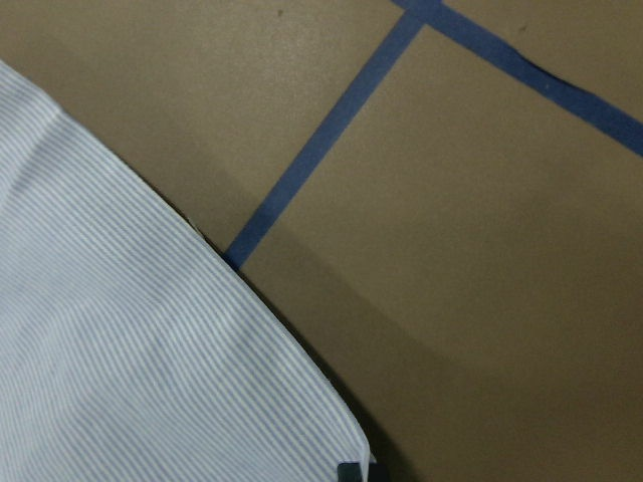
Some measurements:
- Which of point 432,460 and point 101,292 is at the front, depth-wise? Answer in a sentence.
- Point 432,460 is nearer.
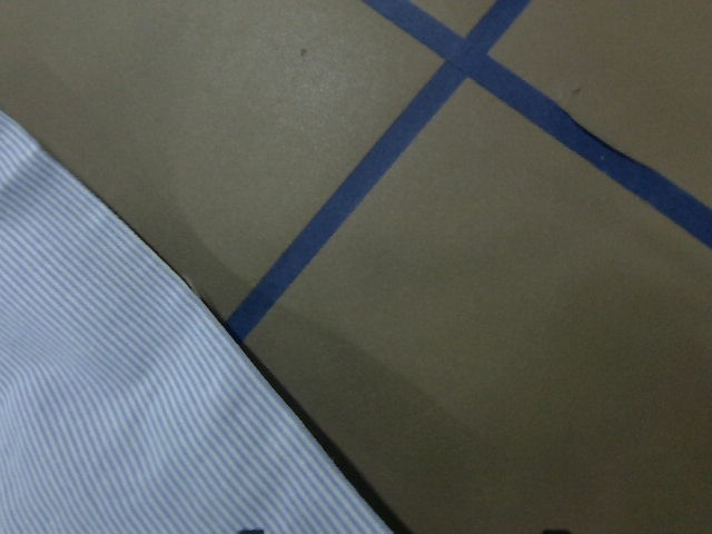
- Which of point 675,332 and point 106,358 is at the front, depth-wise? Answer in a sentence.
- Point 675,332 is nearer.
